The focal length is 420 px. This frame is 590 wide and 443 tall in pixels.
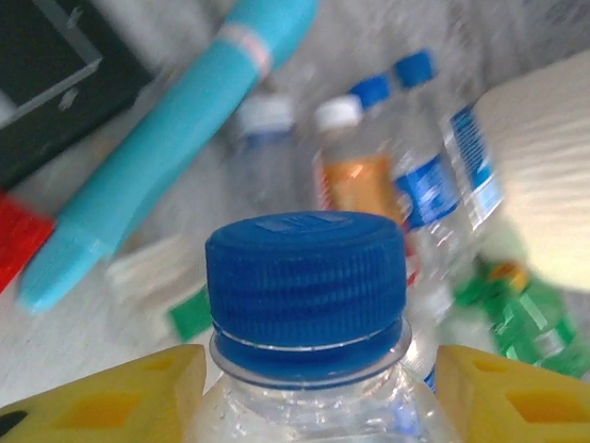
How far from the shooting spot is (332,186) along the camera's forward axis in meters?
0.256

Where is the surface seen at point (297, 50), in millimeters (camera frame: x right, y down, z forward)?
(2, -124, 299)

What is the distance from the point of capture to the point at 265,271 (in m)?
0.068

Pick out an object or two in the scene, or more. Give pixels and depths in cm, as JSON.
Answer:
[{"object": "bin", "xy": [577, 191], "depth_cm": 30.4}, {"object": "blue cap", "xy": [307, 276], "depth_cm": 6.7}]

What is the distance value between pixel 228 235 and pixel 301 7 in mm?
217

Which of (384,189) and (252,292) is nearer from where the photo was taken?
(252,292)

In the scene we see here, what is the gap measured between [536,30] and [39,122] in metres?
0.569

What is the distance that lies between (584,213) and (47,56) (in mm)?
353

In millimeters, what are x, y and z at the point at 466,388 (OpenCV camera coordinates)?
(31, 30, 73)

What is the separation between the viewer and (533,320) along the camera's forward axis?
14.86 inches

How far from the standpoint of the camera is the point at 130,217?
0.668ft

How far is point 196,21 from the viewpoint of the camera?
257mm

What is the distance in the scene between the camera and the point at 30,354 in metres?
0.204

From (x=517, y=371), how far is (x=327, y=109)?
0.216m

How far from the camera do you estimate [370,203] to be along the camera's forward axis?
0.832 feet

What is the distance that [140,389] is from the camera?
73mm

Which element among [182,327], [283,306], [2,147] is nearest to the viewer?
[283,306]

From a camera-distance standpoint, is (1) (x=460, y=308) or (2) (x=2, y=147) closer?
(2) (x=2, y=147)
